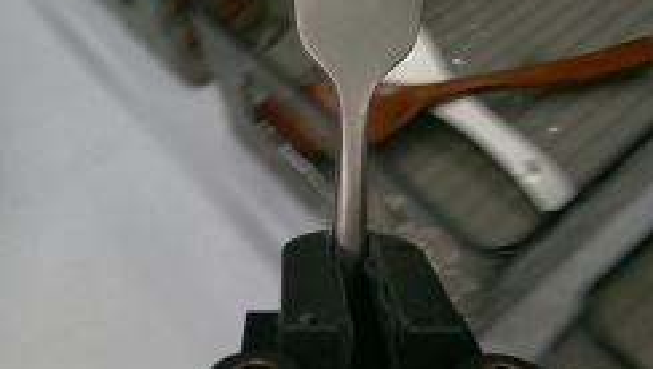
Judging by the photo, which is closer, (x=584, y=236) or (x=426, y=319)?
(x=426, y=319)

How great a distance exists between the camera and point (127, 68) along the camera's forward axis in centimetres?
31.1

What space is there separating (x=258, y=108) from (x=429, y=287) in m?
0.162

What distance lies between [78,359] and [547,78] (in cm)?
23.1

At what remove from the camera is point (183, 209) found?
0.257 m

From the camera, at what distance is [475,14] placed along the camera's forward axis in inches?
12.28

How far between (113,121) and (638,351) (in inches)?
9.83

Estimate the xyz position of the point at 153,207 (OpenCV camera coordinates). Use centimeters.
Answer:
(-7.8, 1.0, 25.9)

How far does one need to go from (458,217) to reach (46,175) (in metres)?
0.193

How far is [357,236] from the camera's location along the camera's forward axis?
109 mm

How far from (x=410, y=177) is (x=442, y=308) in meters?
0.181

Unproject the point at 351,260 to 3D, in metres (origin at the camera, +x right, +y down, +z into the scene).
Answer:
(0.004, 0.014, 0.105)

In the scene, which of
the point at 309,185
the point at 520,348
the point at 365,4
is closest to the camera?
the point at 365,4

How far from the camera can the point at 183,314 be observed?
0.228 metres

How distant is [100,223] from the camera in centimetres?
25.6

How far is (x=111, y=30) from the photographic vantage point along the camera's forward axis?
0.329 meters

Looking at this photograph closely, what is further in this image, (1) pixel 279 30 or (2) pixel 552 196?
(1) pixel 279 30

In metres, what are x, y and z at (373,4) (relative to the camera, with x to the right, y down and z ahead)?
(0.010, -0.038, 0.128)

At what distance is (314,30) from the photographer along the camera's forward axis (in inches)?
4.93

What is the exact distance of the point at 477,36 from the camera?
0.995 feet

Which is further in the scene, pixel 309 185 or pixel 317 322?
pixel 309 185

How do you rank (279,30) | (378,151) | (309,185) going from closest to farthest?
(309,185) → (378,151) → (279,30)

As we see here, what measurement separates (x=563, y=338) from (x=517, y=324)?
17 mm
